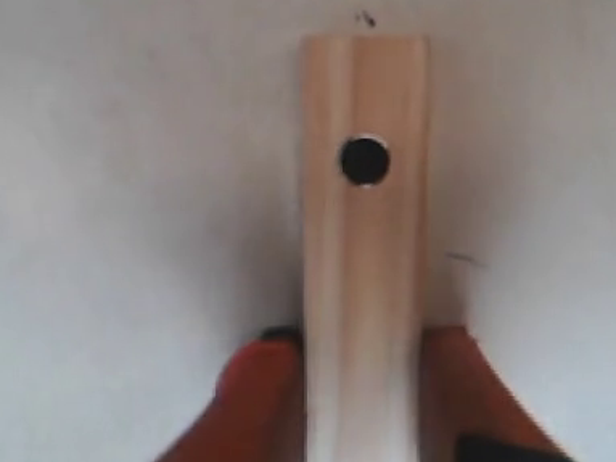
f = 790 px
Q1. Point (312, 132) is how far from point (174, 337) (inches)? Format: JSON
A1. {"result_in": 1.8}

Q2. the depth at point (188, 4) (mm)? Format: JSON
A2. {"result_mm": 122}

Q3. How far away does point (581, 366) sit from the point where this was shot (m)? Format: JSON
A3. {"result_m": 0.128}

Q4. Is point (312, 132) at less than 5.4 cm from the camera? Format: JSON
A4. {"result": false}

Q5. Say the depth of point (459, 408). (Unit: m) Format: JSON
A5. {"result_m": 0.097}

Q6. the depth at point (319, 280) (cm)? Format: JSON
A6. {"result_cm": 11.3}

